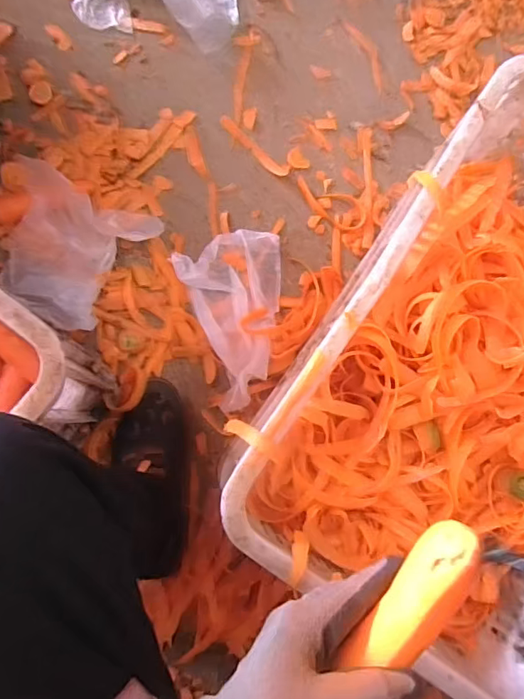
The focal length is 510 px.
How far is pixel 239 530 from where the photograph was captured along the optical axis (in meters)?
0.389

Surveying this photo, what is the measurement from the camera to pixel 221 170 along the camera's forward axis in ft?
2.349

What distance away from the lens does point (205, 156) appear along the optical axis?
71.6 cm

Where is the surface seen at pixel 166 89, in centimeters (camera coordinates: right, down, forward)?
(-13.1, -36.0, 72.2)

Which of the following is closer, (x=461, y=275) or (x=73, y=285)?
(x=461, y=275)

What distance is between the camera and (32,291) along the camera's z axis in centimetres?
65.0

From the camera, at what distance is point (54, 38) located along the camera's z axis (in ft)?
2.361

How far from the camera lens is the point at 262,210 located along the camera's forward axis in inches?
28.27

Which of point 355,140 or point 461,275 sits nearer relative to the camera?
point 461,275

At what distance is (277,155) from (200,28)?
191 mm

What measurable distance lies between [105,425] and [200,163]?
0.378 meters

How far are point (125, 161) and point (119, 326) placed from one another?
0.225 metres

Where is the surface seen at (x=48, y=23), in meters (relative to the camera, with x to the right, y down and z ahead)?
(-0.290, -0.443, 0.719)

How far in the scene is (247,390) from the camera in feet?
2.034

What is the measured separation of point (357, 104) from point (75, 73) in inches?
15.63

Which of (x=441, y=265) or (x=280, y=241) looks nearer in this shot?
(x=441, y=265)

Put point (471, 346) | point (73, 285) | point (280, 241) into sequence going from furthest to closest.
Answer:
point (280, 241) > point (73, 285) > point (471, 346)

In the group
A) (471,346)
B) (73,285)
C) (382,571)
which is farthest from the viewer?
(73,285)

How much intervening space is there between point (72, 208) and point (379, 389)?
0.435 metres

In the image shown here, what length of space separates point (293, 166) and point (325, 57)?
0.579 ft

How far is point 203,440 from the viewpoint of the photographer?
669mm

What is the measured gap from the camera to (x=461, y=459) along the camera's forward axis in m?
0.498

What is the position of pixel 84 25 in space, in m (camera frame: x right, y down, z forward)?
(-0.244, -0.446, 0.725)
